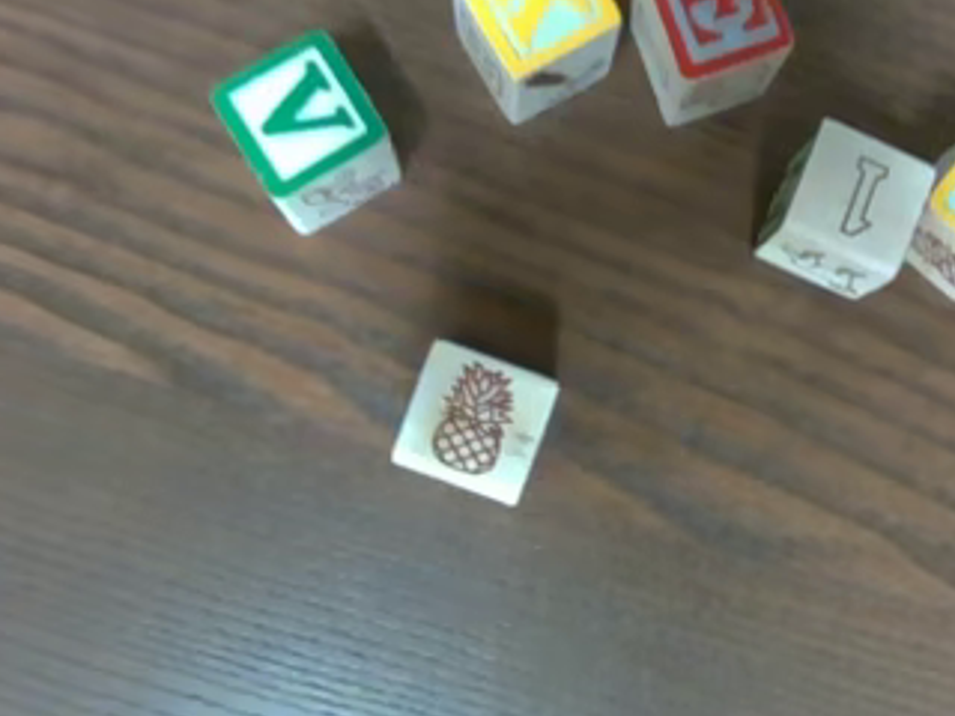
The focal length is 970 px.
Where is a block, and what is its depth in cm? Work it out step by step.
Pixel: (296, 108)
Opposite edges: (264, 57), (354, 208)
Size in the image = sqrt((354 - 264)^2 + (208 - 57)^2) = 176 px
Actual size ≈ 3.9 cm
Depth = focal length * actual size / size in the image = 970 * 3.9 / 176 = 21.5 cm
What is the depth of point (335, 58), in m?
0.217
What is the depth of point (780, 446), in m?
0.254
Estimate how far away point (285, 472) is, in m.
0.242
